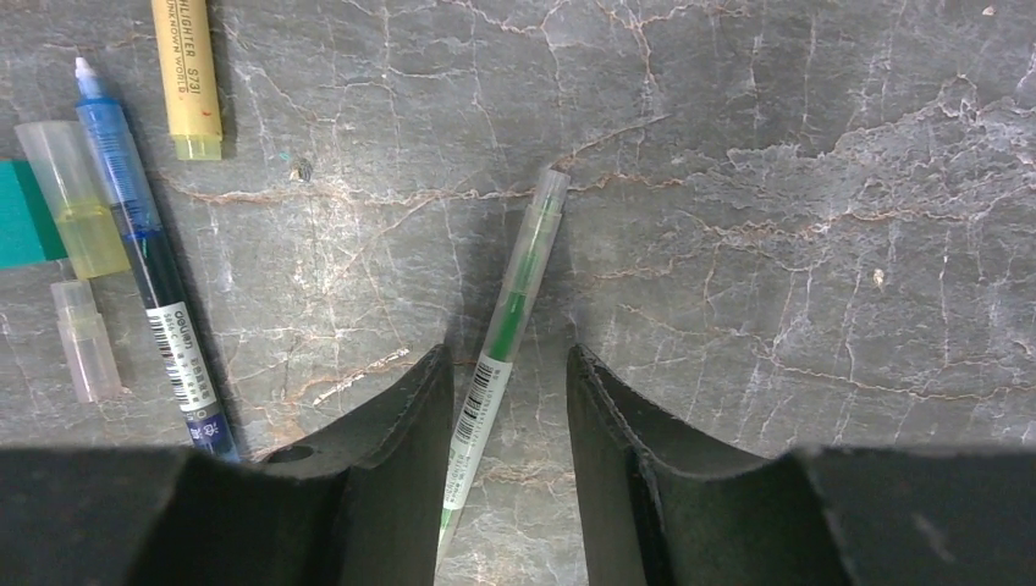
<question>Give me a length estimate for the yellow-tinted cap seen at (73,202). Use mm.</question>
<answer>39</answer>
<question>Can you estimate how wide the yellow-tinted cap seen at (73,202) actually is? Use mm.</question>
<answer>13</answer>
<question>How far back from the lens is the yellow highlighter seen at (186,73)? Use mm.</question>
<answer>124</answer>
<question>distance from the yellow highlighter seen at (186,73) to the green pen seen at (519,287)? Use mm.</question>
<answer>97</answer>
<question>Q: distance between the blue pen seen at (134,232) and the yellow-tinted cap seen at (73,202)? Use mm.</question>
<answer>15</answer>
